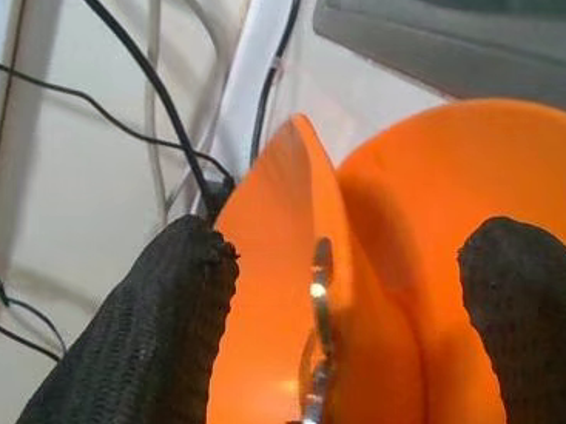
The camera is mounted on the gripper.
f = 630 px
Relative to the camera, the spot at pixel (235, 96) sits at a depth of 52.2 cm.
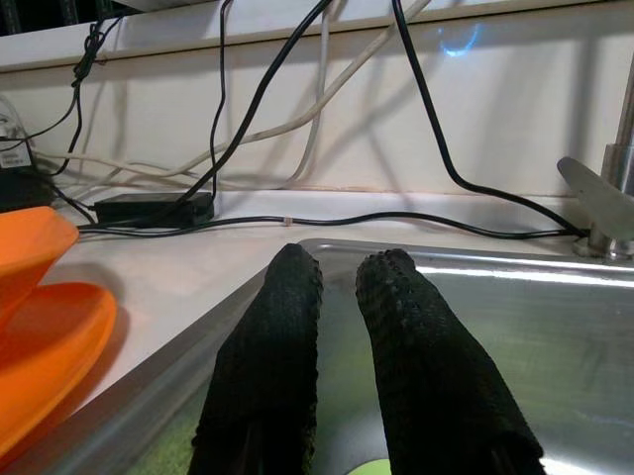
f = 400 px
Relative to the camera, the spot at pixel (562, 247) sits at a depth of 34.8 cm.
